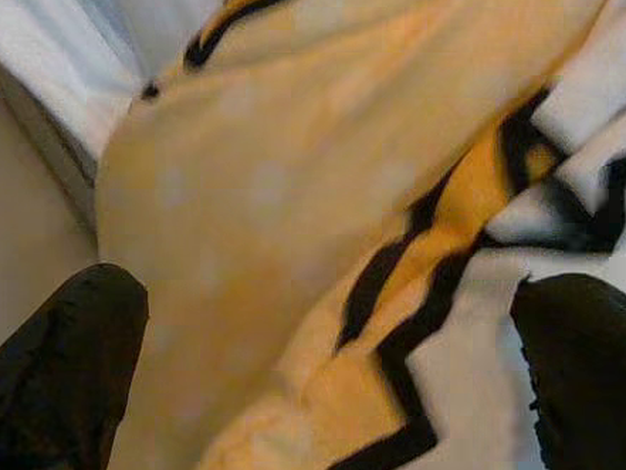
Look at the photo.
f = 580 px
Point to any fabric.

(305, 200)

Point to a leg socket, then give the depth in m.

Not in frame

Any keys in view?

No

